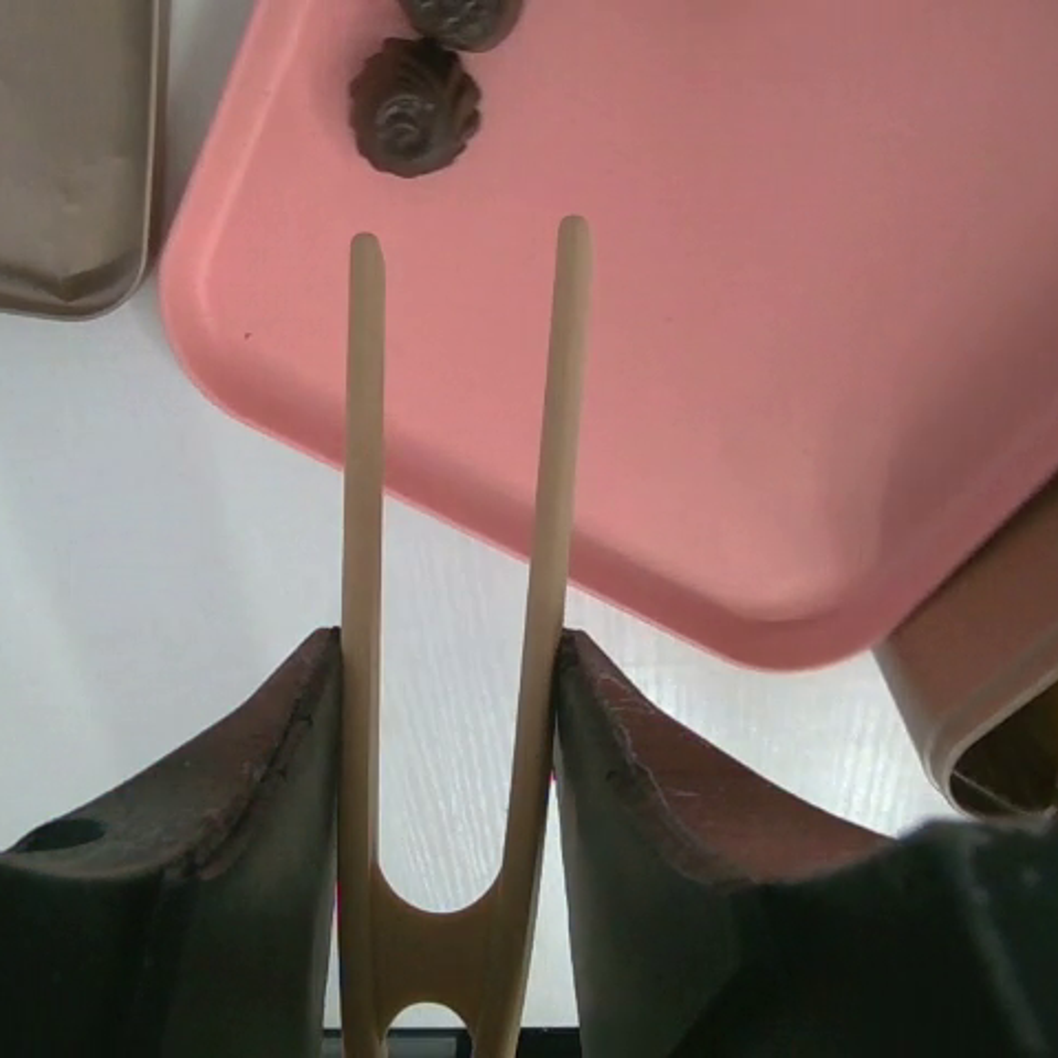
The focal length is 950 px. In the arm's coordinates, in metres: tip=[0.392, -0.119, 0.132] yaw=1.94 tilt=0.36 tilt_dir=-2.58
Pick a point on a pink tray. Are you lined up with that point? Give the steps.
Pink tray: at (933, 203)
Spot straight below the gripper: (485, 377)
Error right in the image ≈ 0.104 m
Error up in the image ≈ 0.047 m
Image right, in the arm's axes = (cos(yaw), sin(yaw)) = (cos(1.94), sin(1.94)) = (-0.361, 0.933)
Image up, in the arm's axes = (-sin(yaw), cos(yaw)) = (-0.933, -0.361)
Move = error right * image right + error up * image up = 0.104 * (-0.361, 0.933) + 0.047 * (-0.933, -0.361) = (-0.081, 0.080) m
Target = tip + move = (0.392, -0.119) + (-0.081, 0.080) = (0.311, -0.039) m
Length of the move = sqrt((-0.081)^2 + 0.080^2) = 0.114 m
Lined up (within 0.02 m)? 0.114 >= 0.02, so no
